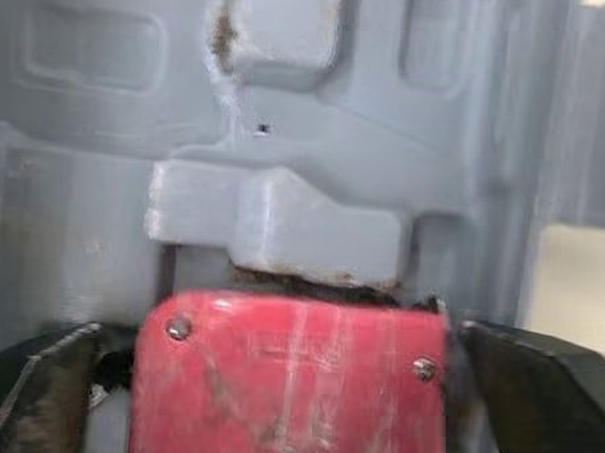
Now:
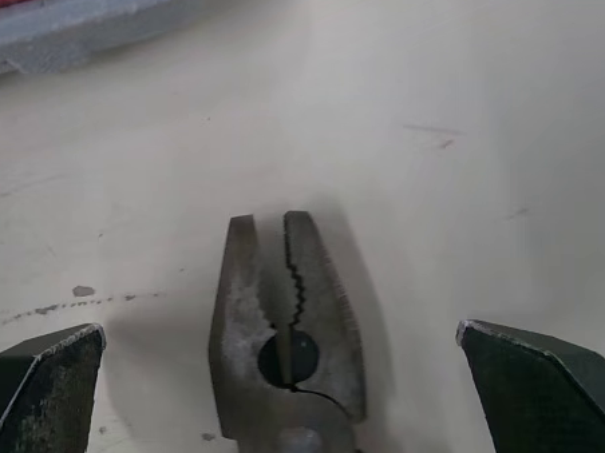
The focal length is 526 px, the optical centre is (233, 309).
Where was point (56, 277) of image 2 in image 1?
out of view
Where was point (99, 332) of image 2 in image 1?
on the gripper
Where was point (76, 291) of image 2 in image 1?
out of view
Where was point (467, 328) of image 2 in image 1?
on the gripper
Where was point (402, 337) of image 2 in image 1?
out of view
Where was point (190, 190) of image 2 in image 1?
out of view
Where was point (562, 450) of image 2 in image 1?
on the gripper
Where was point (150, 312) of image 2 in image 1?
out of view
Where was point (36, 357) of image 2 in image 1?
on the gripper
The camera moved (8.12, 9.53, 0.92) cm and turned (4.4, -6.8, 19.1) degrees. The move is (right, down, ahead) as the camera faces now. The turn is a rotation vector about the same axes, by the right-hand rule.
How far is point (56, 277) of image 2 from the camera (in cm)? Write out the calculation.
In image 1: out of view, so can't triangulate
Estimated depth: about 10.6 cm
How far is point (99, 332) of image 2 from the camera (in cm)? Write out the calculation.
In image 1: it moves with the camera, so can't triangulate
Estimated depth: about 9.8 cm
